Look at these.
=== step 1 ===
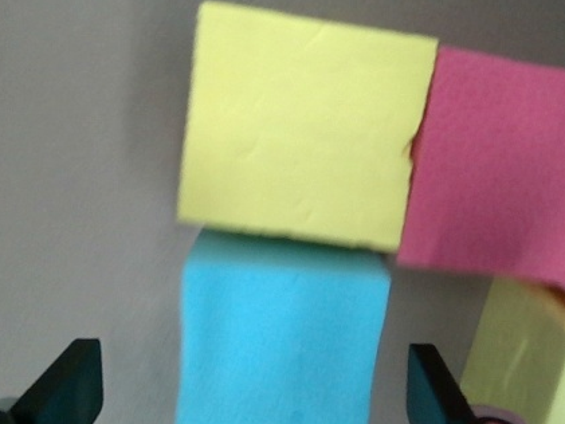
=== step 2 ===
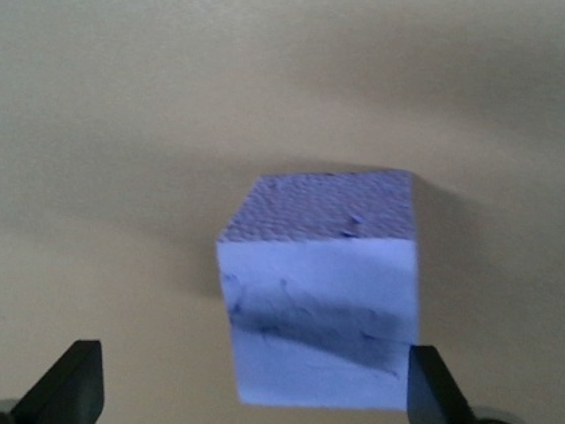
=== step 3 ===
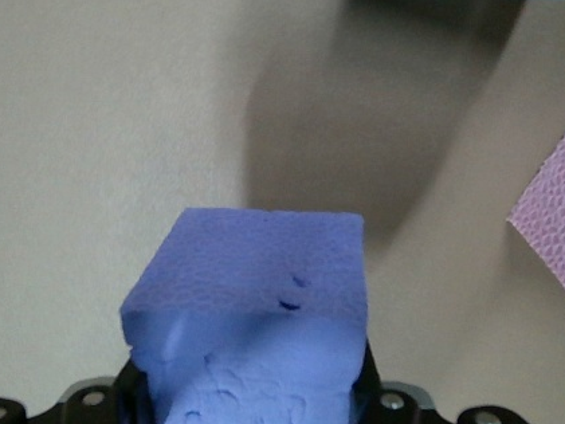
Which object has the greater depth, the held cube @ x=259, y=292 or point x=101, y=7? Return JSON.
{"estimate": "point x=101, y=7"}
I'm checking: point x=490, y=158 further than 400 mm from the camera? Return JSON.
{"estimate": false}
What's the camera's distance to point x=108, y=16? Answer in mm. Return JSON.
{"estimate_mm": 191}
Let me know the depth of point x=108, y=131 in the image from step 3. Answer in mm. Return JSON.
{"estimate_mm": 210}
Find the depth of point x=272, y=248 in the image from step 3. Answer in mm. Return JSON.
{"estimate_mm": 148}
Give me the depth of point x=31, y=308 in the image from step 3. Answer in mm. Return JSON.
{"estimate_mm": 250}
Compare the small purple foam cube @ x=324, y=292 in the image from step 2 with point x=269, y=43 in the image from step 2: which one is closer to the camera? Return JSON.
{"estimate": "small purple foam cube @ x=324, y=292 in the image from step 2"}
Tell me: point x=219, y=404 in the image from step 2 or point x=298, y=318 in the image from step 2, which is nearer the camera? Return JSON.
{"estimate": "point x=298, y=318 in the image from step 2"}
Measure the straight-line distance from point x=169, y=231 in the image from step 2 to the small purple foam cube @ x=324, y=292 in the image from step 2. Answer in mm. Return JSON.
{"estimate_mm": 93}
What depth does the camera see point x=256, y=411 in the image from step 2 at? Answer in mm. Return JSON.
{"estimate_mm": 259}
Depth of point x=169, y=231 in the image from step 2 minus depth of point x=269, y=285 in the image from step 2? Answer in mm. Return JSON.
{"estimate_mm": 67}
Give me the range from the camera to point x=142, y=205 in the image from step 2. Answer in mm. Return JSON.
{"estimate_mm": 226}
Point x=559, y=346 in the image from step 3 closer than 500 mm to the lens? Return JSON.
{"estimate": true}
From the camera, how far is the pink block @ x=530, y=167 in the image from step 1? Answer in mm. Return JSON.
{"estimate_mm": 139}
